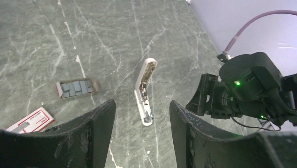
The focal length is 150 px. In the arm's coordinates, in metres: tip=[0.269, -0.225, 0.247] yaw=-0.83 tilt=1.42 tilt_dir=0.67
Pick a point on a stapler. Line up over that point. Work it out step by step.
Stapler: at (144, 91)
Spot straight below the gripper: (99, 139)
Gap right in the image ≈ 0.091 m
Gap up in the image ≈ 0.122 m
Image right, in the arm's axes = (cos(yaw), sin(yaw)) = (cos(-0.83), sin(-0.83)) = (0.675, -0.738)
Image up, in the arm's axes = (-sin(yaw), cos(yaw)) = (0.738, 0.675)
Move = gap right × image right + gap up × image up = 0.091 × (0.675, -0.738) + 0.122 × (0.738, 0.675) = (0.151, 0.015) m
Goal = tip + move = (0.269, -0.225) + (0.151, 0.015) = (0.420, -0.210) m
Distance to move = √(0.151² + 0.015²) = 0.152 m
Lined up before moving (within 0.02 m)? 0.152 ≥ 0.02, so no
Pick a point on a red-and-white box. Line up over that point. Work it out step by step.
Red-and-white box: at (30, 120)
Spot straight below the gripper: (99, 139)
Gap right in the image ≈ -0.134 m
Gap up in the image ≈ 0.020 m
Image right, in the arm's axes = (cos(yaw), sin(yaw)) = (cos(-0.83), sin(-0.83)) = (0.675, -0.738)
Image up, in the arm's axes = (-sin(yaw), cos(yaw)) = (0.738, 0.675)
Move = gap right × image right + gap up × image up = -0.134 × (0.675, -0.738) + 0.020 × (0.738, 0.675) = (-0.076, 0.112) m
Goal = tip + move = (0.269, -0.225) + (-0.076, 0.112) = (0.193, -0.113) m
Distance to move = √((-0.076)² + 0.112²) = 0.135 m
Lined up before moving (within 0.02 m)? 0.135 ≥ 0.02, so no
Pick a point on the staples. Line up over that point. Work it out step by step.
Staples: at (74, 87)
Spot straight below the gripper: (99, 139)
Gap right in the image ≈ -0.076 m
Gap up in the image ≈ 0.109 m
Image right, in the arm's axes = (cos(yaw), sin(yaw)) = (cos(-0.83), sin(-0.83)) = (0.675, -0.738)
Image up, in the arm's axes = (-sin(yaw), cos(yaw)) = (0.738, 0.675)
Move = gap right × image right + gap up × image up = -0.076 × (0.675, -0.738) + 0.109 × (0.738, 0.675) = (0.029, 0.130) m
Goal = tip + move = (0.269, -0.225) + (0.029, 0.130) = (0.298, -0.095) m
Distance to move = √(0.029² + 0.130²) = 0.133 m
Lined up before moving (within 0.02 m)? 0.133 ≥ 0.02, so no
